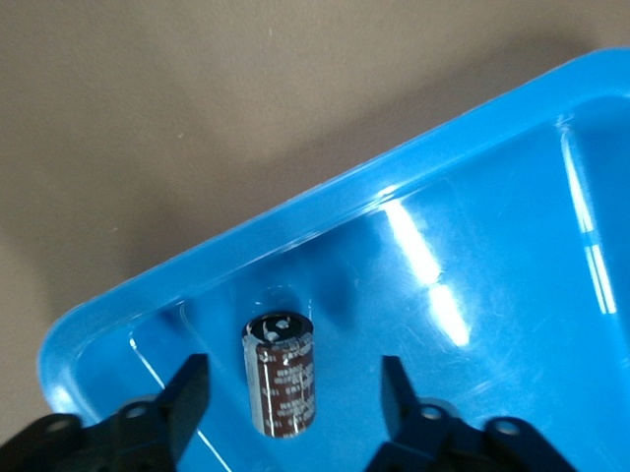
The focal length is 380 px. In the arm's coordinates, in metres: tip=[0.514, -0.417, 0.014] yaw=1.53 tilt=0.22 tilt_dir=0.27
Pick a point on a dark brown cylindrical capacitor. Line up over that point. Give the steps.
Dark brown cylindrical capacitor: at (277, 338)
Spot straight below the gripper: (294, 384)
Gap right in the picture ≈ -0.006 m
Gap up in the picture ≈ 0.026 m
Picture right, in the arm's axes = (cos(yaw), sin(yaw)) = (cos(1.53), sin(1.53)) = (0.041, 0.999)
Picture up, in the arm's axes = (-sin(yaw), cos(yaw)) = (-0.999, 0.041)
Move = gap right × picture right + gap up × picture up = -0.006 × (0.041, 0.999) + 0.026 × (-0.999, 0.041) = (-0.026, -0.005) m
Goal = tip + move = (0.514, -0.417) + (-0.026, -0.005) = (0.488, -0.422) m
Length of the move = √((-0.026)² + (-0.005)²) = 0.026 m
Lined up before the move (within 0.02 m)? 0.026 ≥ 0.02, so no
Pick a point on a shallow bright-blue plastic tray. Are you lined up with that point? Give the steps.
Shallow bright-blue plastic tray: at (467, 255)
Spot straight below the gripper: (294, 384)
Gap right in the picture ≈ 0.078 m
Gap up in the picture ≈ 0.051 m
Picture right, in the arm's axes = (cos(yaw), sin(yaw)) = (cos(1.53), sin(1.53)) = (0.041, 0.999)
Picture up, in the arm's axes = (-sin(yaw), cos(yaw)) = (-0.999, 0.041)
Move = gap right × picture right + gap up × picture up = 0.078 × (0.041, 0.999) + 0.051 × (-0.999, 0.041) = (-0.048, 0.080) m
Goal = tip + move = (0.514, -0.417) + (-0.048, 0.080) = (0.466, -0.337) m
Length of the move = √((-0.048)² + 0.080²) = 0.093 m
Lined up (within 0.02 m)? 0.093 ≥ 0.02, so no
